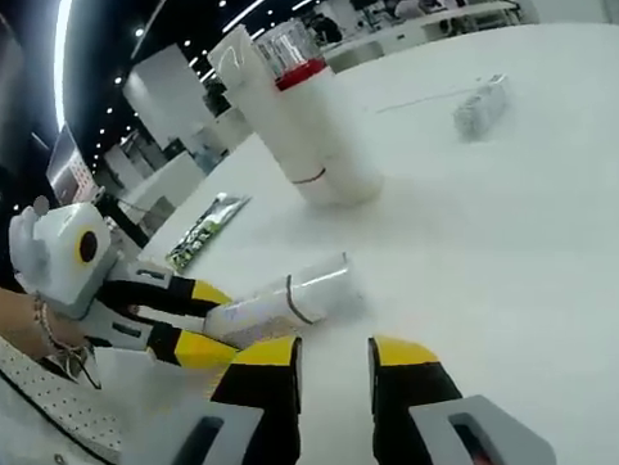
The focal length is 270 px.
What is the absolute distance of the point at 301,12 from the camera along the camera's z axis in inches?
165.84

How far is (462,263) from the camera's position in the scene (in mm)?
150

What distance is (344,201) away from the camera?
0.836 ft

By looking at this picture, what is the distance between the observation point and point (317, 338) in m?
0.171

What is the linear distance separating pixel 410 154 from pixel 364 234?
114mm

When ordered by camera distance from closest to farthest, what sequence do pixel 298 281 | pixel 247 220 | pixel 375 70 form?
pixel 298 281 < pixel 247 220 < pixel 375 70

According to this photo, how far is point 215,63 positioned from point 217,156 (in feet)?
15.139

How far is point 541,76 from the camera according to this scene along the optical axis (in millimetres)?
235

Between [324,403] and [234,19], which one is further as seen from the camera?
[234,19]

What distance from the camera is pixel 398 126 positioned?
0.328 meters

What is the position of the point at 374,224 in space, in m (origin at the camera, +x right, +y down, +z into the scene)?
(0.053, -0.007, 0.220)

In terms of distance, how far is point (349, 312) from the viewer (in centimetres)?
17.3

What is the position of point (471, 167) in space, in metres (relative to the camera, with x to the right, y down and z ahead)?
(0.141, -0.056, 0.202)

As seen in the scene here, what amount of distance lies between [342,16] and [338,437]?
19.838ft

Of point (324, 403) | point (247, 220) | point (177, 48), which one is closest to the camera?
point (324, 403)

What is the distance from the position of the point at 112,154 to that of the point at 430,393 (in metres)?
5.966

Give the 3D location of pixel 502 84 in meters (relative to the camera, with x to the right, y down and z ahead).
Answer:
(0.223, -0.174, 0.223)

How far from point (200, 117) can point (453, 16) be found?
4312 mm

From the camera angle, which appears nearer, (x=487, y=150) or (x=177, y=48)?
(x=487, y=150)

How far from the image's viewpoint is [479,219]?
0.163 meters

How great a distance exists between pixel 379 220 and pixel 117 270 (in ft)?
0.756

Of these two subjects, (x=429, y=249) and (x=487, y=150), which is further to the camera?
(x=487, y=150)

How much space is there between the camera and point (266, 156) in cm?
53.6
